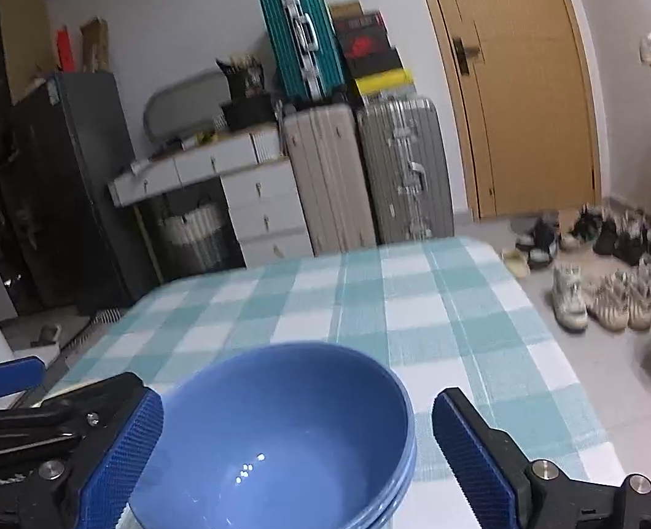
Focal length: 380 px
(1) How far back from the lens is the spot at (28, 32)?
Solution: Looks like 5.2 feet.
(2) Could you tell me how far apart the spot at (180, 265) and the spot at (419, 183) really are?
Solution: I get 4.1 feet.
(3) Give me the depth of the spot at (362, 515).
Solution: About 0.4 feet.
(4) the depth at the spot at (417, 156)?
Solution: 4.9 feet, roughly.
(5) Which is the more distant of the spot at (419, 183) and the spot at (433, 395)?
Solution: It would be the spot at (419, 183).
